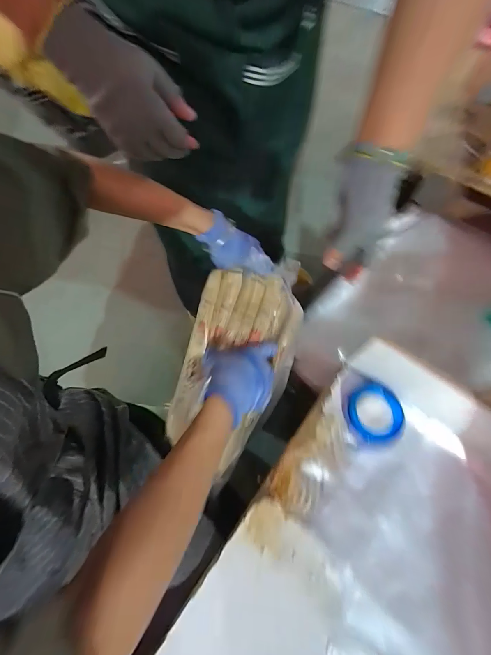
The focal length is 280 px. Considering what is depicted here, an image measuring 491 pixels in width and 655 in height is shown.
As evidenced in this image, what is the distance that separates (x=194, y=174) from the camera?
48.8cm

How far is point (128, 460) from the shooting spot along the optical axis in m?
0.41

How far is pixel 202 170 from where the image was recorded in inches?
18.87

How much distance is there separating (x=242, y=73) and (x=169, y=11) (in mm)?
109

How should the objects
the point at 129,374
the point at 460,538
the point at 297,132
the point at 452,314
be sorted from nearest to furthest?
the point at 460,538
the point at 297,132
the point at 452,314
the point at 129,374

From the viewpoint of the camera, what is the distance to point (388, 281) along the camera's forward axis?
61.9 centimetres

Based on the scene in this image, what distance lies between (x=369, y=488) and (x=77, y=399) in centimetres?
40.0

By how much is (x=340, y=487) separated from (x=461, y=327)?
0.41m

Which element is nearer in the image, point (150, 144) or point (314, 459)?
point (150, 144)

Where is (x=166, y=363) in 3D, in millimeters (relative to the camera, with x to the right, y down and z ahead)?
(-256, 96, 931)

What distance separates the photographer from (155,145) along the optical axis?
29.3 centimetres

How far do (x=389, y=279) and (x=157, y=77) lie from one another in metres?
0.57

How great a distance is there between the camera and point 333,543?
1.176 feet

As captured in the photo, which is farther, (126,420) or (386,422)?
(126,420)

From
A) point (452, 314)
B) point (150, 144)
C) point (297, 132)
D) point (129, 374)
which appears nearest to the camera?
point (150, 144)

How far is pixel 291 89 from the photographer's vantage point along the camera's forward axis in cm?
37.9

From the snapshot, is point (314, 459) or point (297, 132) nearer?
point (314, 459)

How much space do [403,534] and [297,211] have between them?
40.85 inches

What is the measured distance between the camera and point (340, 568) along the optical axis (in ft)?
1.15

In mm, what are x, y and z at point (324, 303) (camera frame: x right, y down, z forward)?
(177, -68, 647)

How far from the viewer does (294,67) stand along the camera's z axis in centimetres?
34.2

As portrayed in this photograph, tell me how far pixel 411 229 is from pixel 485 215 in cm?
25.9

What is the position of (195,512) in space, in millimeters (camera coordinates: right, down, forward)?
(-43, 147, 264)
